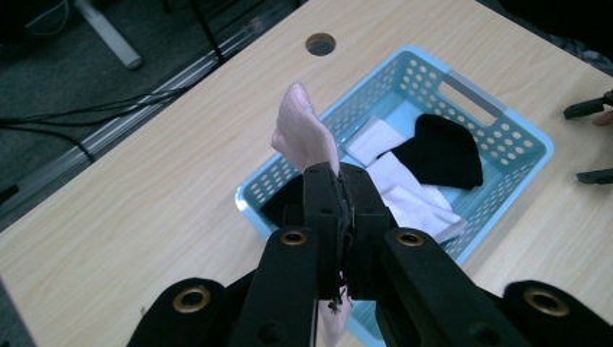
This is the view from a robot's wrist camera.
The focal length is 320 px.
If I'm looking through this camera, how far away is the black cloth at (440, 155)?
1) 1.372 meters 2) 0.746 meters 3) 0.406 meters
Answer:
3
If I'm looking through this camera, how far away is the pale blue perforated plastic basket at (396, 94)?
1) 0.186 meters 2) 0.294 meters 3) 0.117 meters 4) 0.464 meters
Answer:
4
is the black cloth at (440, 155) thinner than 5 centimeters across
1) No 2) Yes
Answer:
1
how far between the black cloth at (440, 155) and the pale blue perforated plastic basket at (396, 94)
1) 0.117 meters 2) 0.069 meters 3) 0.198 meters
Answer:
1
